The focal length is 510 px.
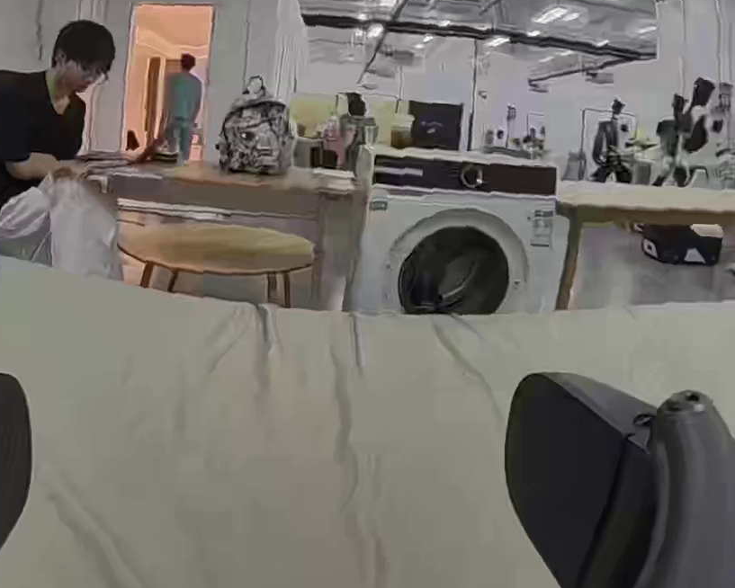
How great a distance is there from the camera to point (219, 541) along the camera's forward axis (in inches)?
15.76

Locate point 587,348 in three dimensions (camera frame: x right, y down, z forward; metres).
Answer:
(0.381, 0.112, 0.864)

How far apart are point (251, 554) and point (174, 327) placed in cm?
48.0

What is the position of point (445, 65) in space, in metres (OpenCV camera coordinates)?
(1.403, -3.664, 7.846)

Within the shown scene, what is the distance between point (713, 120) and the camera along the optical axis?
11.707 ft

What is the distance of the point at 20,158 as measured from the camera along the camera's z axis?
4.508ft

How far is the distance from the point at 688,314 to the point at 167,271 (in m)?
1.476

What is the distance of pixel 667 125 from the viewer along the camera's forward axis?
462.3 cm

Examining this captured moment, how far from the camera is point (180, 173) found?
1.529 m

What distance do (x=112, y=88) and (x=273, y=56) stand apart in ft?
7.105

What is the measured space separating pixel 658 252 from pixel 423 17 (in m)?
5.801

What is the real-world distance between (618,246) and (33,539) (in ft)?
17.693

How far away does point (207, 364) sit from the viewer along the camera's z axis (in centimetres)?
69.9

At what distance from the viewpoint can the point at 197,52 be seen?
5.771 meters

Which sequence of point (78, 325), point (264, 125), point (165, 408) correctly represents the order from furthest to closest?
point (264, 125), point (78, 325), point (165, 408)

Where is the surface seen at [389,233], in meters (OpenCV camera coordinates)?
(0.066, -0.174, 1.493)

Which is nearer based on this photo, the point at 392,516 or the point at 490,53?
the point at 392,516

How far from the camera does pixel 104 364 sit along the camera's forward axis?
0.631 metres

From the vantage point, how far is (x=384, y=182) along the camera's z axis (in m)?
1.443

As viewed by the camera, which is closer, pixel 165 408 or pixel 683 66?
pixel 165 408

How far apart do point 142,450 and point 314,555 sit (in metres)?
0.207

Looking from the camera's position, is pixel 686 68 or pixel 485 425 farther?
pixel 686 68

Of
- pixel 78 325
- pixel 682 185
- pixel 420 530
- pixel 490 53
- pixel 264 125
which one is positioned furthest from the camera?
pixel 490 53
